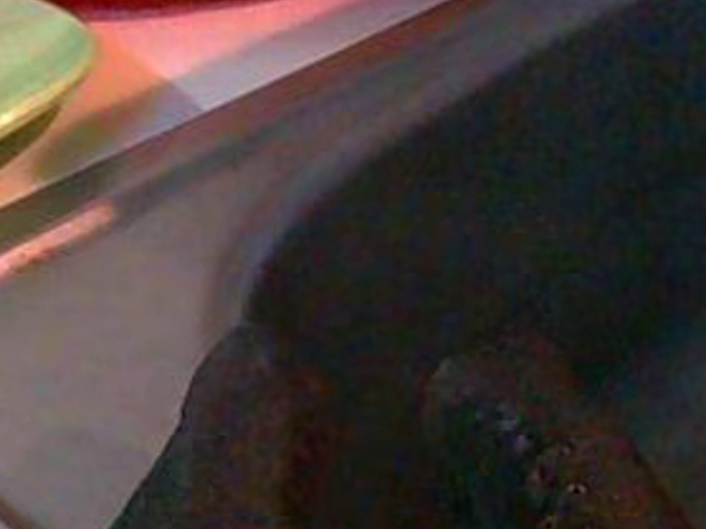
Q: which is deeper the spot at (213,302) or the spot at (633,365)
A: The spot at (633,365) is further away.
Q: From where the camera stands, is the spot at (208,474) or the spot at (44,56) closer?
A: The spot at (208,474) is nearer.
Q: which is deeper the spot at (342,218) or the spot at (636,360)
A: The farther one is the spot at (636,360).
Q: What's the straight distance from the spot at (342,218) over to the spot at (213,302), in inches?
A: roughly 2.2 inches
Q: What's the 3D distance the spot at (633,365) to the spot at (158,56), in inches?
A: Somewhere around 7.8 inches.
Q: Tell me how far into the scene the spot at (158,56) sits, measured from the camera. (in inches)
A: Approximately 11.6 inches.
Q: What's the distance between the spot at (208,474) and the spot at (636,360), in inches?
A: Straight line: 12.3 inches.
